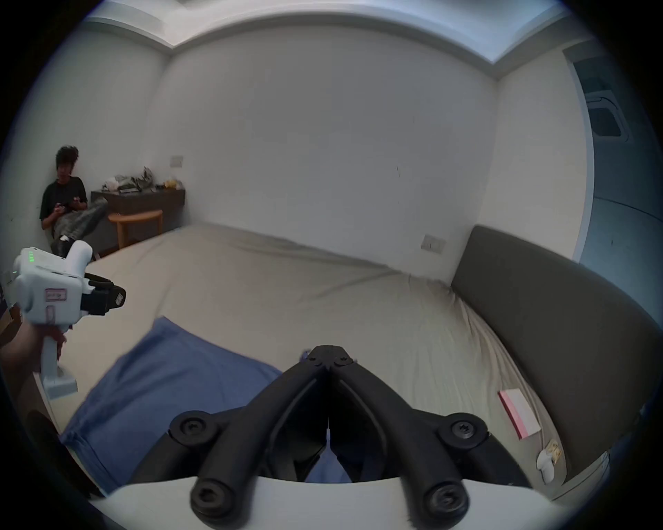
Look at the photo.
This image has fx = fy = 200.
In camera coordinates, the spot at pixel 438,362 has a depth of 53.9 centimeters.
The spot at pixel 263,136 is at a depth of 111.2 centimeters.
Of the spot at pixel 201,277 and the spot at pixel 220,213, the one nearer the lens is the spot at pixel 201,277.
Between the spot at pixel 352,125 and the spot at pixel 188,276, the one closer to the camera is the spot at pixel 188,276.
The 3D distance between the spot at pixel 188,276 and the spot at pixel 414,270 comes to 134.9 centimeters.
